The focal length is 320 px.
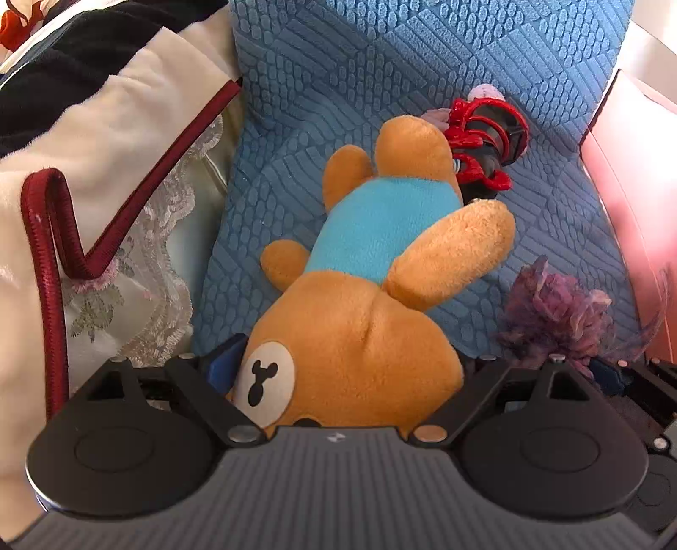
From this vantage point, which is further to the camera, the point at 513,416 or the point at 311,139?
the point at 311,139

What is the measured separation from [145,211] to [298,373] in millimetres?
150

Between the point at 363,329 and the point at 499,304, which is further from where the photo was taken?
the point at 499,304

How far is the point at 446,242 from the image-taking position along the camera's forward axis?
4.11 inches

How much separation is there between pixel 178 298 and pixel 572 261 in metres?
0.31

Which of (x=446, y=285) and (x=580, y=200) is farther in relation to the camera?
(x=580, y=200)

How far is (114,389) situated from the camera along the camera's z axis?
0.246 feet

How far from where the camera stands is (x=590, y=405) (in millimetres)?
56

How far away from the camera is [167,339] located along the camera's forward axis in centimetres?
16.9

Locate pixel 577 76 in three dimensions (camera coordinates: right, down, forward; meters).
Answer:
(0.232, -0.187, 0.199)

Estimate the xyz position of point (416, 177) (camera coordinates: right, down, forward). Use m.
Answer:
(0.034, -0.041, 0.136)

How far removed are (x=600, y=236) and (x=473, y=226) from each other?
245 millimetres

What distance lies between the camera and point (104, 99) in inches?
4.79

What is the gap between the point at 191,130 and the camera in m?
0.19

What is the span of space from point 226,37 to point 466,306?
0.956ft

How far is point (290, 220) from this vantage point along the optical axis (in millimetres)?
240

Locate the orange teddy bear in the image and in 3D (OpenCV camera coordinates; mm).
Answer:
[372,296], at (11, 10, 106)

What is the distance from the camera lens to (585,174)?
0.26 m
